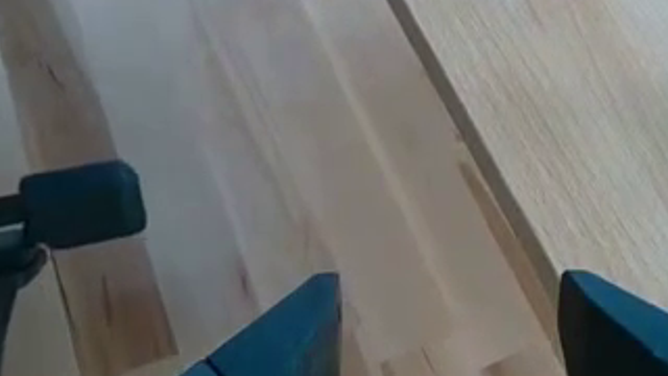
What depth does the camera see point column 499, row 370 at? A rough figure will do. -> 34 centimeters
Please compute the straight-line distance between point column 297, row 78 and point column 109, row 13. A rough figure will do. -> 12 centimeters
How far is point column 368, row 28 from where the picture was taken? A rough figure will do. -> 44 centimeters
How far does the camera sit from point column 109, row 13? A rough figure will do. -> 42 centimeters
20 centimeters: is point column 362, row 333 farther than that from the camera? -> yep
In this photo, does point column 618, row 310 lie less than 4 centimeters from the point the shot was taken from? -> nope
